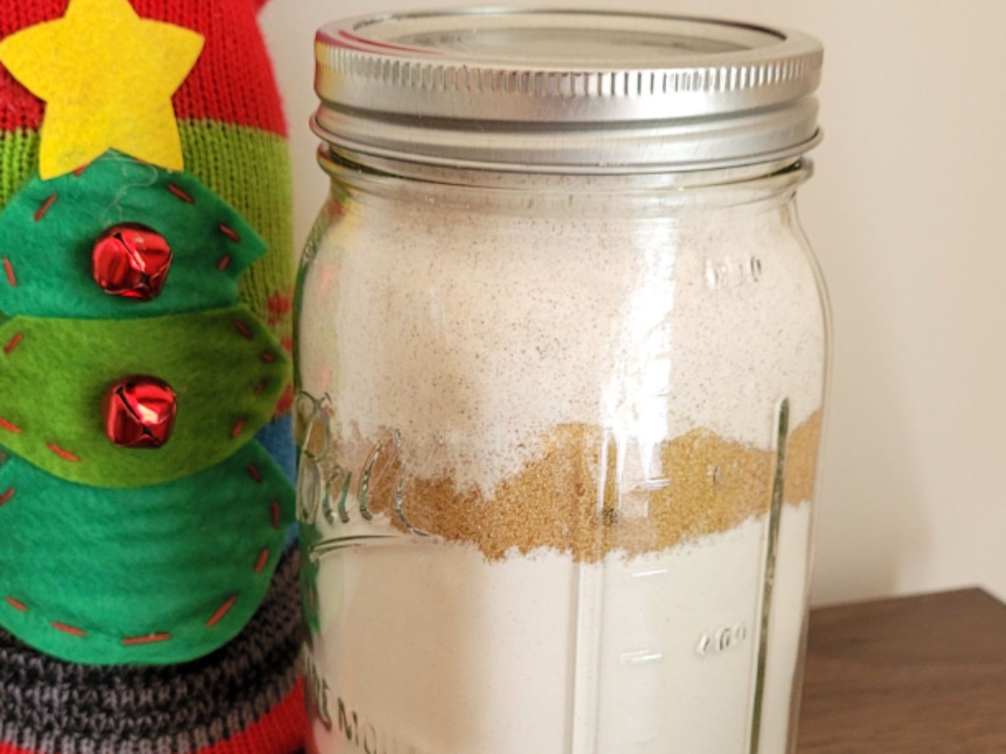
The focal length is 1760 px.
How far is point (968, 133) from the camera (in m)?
0.478
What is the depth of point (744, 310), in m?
0.318
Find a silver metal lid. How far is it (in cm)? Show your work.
Position in the image: (567, 88)
Edge pixels: (317, 84), (816, 100)
Size in pixels = √((816 - 317)² + (100 - 84)²) = 499 px
Physical size ≈ 8.6 cm
Depth = focal length · physical size / size in pixels = 1760 · 8.6 / 499 = 30.3 cm
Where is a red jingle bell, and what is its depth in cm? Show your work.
Position in the image: (131, 261)
Edge pixels: (90, 255), (170, 267)
Size in pixels = √((170 - 90)² + (267 - 255)²) = 81 px
Physical size ≈ 1.5 cm
Depth = focal length · physical size / size in pixels = 1760 · 1.5 / 81 = 32.6 cm
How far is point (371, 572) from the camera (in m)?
0.340
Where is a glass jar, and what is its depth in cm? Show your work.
Position in the image: (556, 384)
Edge pixels: (546, 751), (571, 16)
Size in pixels = √((571 - 546)² + (751 - 16)²) = 735 px
Physical size ≈ 13.4 cm
Depth = focal length · physical size / size in pixels = 1760 · 13.4 / 735 = 32.1 cm
